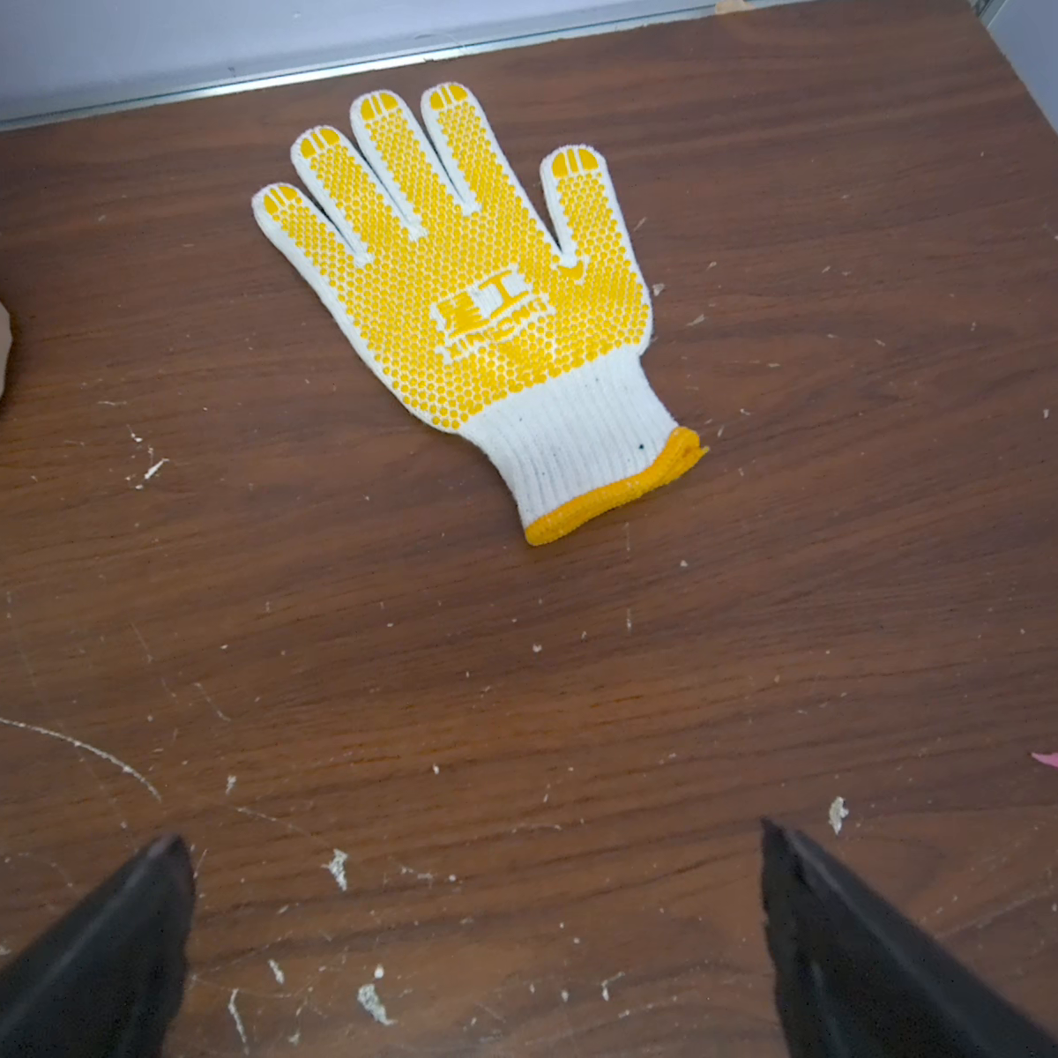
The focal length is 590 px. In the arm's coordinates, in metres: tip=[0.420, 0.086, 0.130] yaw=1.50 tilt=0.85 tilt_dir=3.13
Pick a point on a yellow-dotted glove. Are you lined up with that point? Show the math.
Yellow-dotted glove: pixel (498, 321)
Where the gripper would land if lowered vertically: (480, 829)
Error right in the image ≈ 0.010 m
Error up in the image ≈ 0.181 m
Image right, in the arm's axes = (cos(yaw), sin(yaw)) = (cos(1.50), sin(1.50)) = (0.071, 0.997)
Image up, in the arm's axes = (-sin(yaw), cos(yaw)) = (-0.997, 0.071)
Move = error right × image right + error up × image up = 0.010 × (0.071, 0.997) + 0.181 × (-0.997, 0.071) = (-0.180, 0.023) m
Goal = tip + move = (0.420, 0.086) + (-0.180, 0.023) = (0.240, 0.109) m
Length of the move = √((-0.180)² + 0.023²) = 0.181 m
Lined up (within 0.02 m)? 0.181 ≥ 0.02, so no
